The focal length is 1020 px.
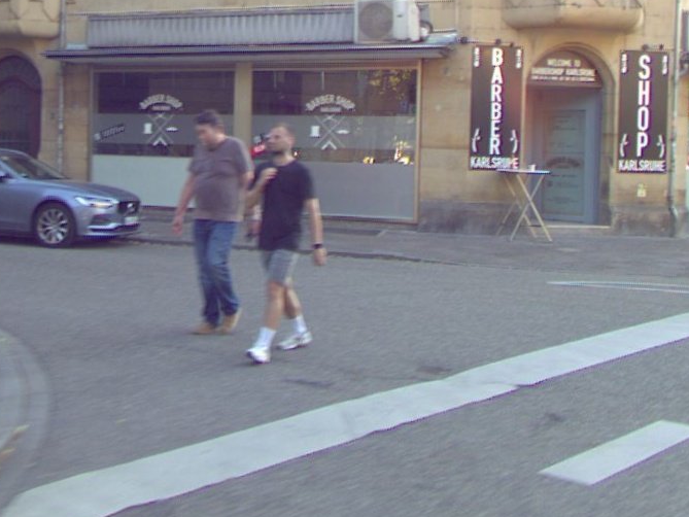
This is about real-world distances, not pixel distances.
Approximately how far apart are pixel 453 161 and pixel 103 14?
6.89 metres

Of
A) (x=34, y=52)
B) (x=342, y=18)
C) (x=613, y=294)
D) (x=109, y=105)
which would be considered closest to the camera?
(x=613, y=294)

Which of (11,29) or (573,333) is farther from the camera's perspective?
(11,29)

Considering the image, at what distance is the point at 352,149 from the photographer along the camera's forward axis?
21923mm

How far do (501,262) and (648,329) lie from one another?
18.4 feet

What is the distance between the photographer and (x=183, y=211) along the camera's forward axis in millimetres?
8482

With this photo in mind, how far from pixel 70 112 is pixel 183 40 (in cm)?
270

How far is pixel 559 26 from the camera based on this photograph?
58.5ft

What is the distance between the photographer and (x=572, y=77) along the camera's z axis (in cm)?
1847

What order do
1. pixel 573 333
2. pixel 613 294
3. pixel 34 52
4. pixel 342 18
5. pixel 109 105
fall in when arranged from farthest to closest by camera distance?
1. pixel 109 105
2. pixel 34 52
3. pixel 342 18
4. pixel 613 294
5. pixel 573 333

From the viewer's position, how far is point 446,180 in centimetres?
1789

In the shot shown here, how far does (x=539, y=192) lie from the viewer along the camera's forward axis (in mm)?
19968

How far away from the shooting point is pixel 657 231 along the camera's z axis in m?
19.0

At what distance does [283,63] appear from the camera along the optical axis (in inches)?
719

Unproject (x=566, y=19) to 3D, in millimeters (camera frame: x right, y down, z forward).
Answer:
(3465, -3737, 17521)

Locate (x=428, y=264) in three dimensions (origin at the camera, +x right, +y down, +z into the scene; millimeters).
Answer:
(1063, 48, 14451)

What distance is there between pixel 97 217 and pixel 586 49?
889cm

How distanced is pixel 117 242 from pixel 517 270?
19.0ft

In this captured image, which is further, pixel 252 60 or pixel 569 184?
pixel 569 184

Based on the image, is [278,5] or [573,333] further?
[278,5]

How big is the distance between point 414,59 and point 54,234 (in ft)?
22.6

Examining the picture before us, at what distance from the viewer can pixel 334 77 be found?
2184 centimetres

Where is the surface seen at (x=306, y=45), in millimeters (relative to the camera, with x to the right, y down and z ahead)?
(-611, -3371, 17110)
